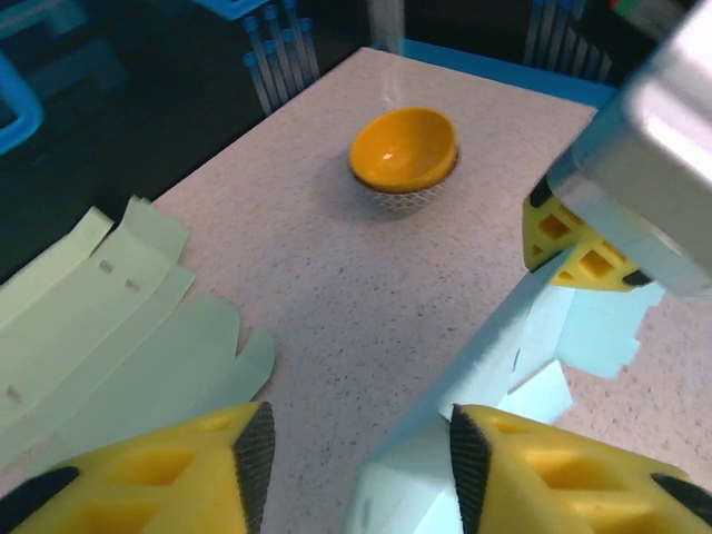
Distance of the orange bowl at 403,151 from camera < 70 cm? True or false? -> true
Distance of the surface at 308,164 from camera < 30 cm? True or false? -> false
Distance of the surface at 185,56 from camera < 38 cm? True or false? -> false
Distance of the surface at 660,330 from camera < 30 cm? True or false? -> false
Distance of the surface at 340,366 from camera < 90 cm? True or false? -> true
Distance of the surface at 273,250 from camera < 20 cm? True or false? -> false
